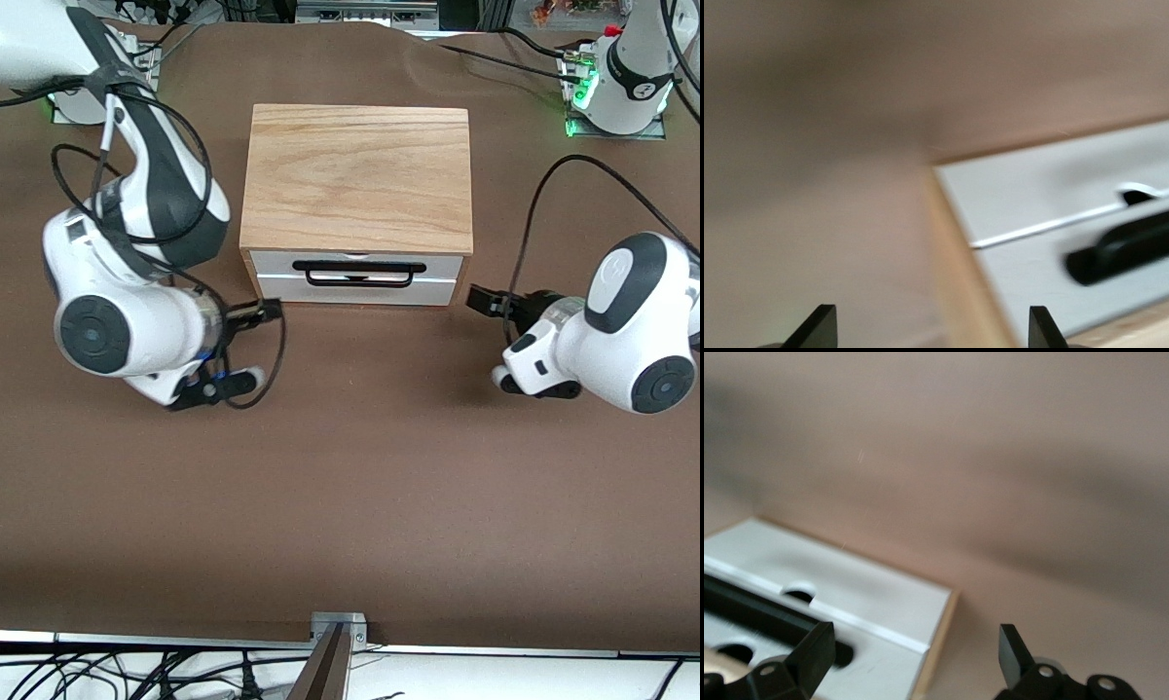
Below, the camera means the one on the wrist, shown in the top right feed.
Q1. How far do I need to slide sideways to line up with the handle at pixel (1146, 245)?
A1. Roughly 5.9 inches right for the handle at pixel (1146, 245).

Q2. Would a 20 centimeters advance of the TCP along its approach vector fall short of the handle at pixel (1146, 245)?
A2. No

